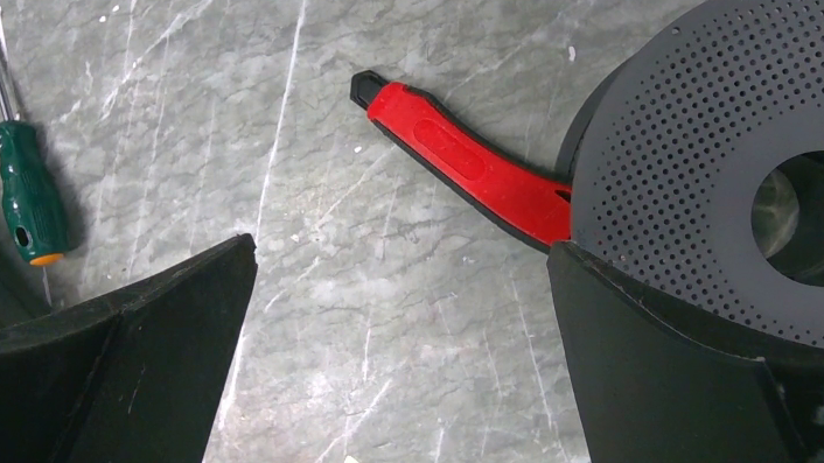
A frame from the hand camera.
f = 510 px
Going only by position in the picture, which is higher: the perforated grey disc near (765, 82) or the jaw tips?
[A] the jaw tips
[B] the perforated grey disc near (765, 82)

[B] the perforated grey disc near (765, 82)

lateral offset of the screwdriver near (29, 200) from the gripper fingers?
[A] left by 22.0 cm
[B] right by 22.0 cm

[A] left by 22.0 cm

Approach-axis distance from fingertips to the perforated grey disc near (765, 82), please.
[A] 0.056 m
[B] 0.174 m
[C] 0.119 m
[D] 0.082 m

[D] 0.082 m

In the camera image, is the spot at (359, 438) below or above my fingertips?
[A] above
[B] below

[B] below

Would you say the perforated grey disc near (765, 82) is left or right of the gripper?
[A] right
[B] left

[A] right

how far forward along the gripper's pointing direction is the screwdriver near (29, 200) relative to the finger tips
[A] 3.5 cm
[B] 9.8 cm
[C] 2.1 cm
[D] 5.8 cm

[B] 9.8 cm

